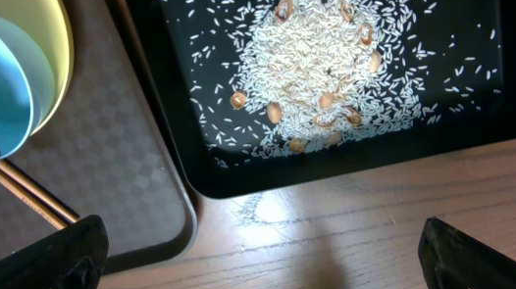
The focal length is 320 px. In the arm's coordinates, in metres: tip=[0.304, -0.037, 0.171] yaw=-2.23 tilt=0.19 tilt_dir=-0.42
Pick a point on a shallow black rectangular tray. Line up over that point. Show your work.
Shallow black rectangular tray: at (205, 172)
Spot straight below the gripper: (269, 119)
Error right in the image ≈ -0.054 m
Error up in the image ≈ -0.047 m
Image right, in the arm's axes = (cos(yaw), sin(yaw)) = (cos(-2.23), sin(-2.23)) = (-0.612, -0.790)
Image up, in the arm's axes = (-sin(yaw), cos(yaw)) = (0.790, -0.612)
Move = error right * image right + error up * image up = -0.054 * (-0.612, -0.790) + (-0.047) * (0.790, -0.612) = (-0.004, 0.071) m
Target = tip + move = (0.304, -0.037) + (-0.004, 0.071) = (0.300, 0.034) m
Length of the move = sqrt((-0.004)^2 + 0.071^2) = 0.071 m
Lined up before the move (within 0.02 m)? 0.071 >= 0.02, so no
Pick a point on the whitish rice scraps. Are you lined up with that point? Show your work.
Whitish rice scraps: at (311, 72)
Spot straight below the gripper: (269, 119)
Error right in the image ≈ 0.032 m
Error up in the image ≈ 0.040 m
Image right, in the arm's axes = (cos(yaw), sin(yaw)) = (cos(-2.23), sin(-2.23)) = (-0.612, -0.790)
Image up, in the arm's axes = (-sin(yaw), cos(yaw)) = (0.790, -0.612)
Move = error right * image right + error up * image up = 0.032 * (-0.612, -0.790) + 0.040 * (0.790, -0.612) = (0.012, -0.050) m
Target = tip + move = (0.304, -0.037) + (0.012, -0.050) = (0.316, -0.087) m
Length of the move = sqrt(0.012^2 + (-0.050)^2) = 0.051 m
Lined up (within 0.02 m)? 0.051 >= 0.02, so no
